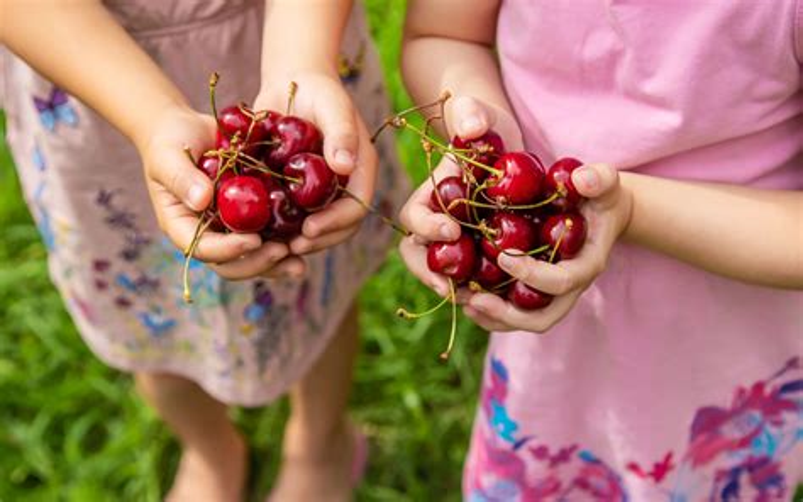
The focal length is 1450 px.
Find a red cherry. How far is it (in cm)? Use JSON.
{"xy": [515, 178], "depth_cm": 62.3}
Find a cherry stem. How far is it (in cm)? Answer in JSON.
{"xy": [451, 150], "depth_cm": 63.5}
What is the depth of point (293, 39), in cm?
72.1
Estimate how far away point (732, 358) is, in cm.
74.8
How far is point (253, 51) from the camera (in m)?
0.783
